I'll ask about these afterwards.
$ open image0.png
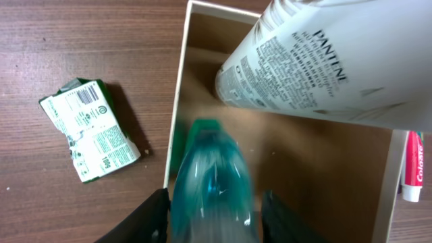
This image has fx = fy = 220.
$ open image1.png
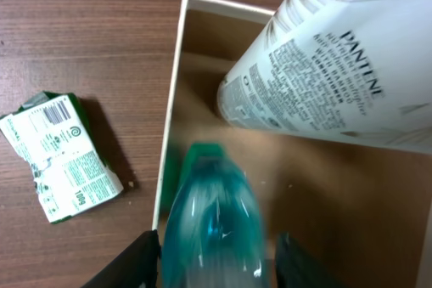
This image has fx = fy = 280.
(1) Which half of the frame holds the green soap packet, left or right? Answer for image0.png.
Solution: left
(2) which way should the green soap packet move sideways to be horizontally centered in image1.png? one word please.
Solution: right
